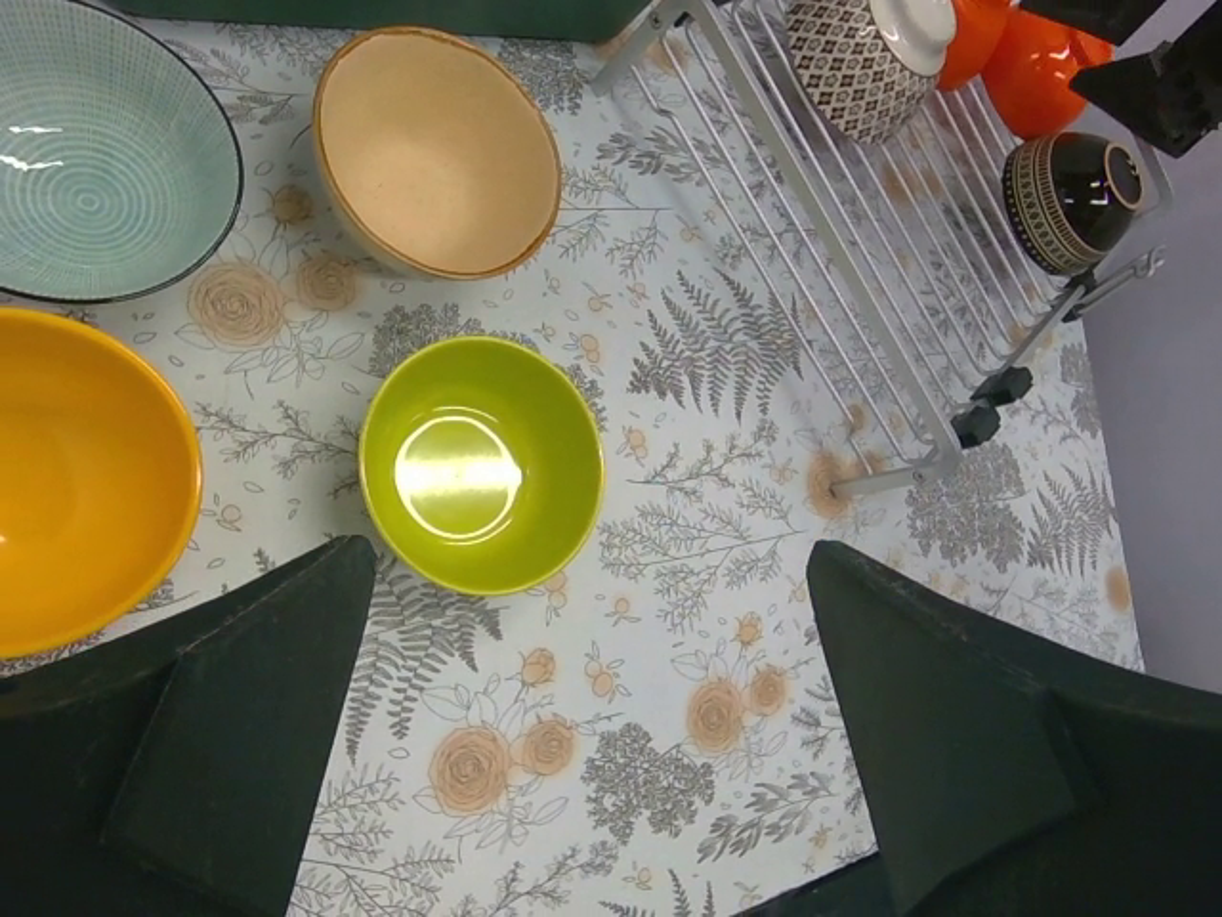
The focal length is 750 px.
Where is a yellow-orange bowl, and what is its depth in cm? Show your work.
Position in the image: (100, 449)
Endpoints: (101, 333), (101, 627)
Size in the image = 627 - 333 = 294 px
Real size: about 9.8 cm
Depth = focal length * real size / size in the image = 750 * 9.8 / 294 = 25.0 cm
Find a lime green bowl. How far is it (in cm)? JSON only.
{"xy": [482, 449], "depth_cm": 36.9}
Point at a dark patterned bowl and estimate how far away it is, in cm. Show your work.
Position in the image: (1072, 186)
Endpoints: (1008, 220), (1141, 182)
Size in the image = sqrt((1141 - 1008)^2 + (220 - 182)^2) = 138 px
Real size: about 9.7 cm
Depth = focal length * real size / size in the image = 750 * 9.7 / 138 = 52.7 cm
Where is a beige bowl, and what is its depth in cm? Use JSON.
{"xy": [440, 161], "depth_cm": 37.3}
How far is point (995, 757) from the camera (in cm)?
8.2
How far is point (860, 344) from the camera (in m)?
0.532
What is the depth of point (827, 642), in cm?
14.1
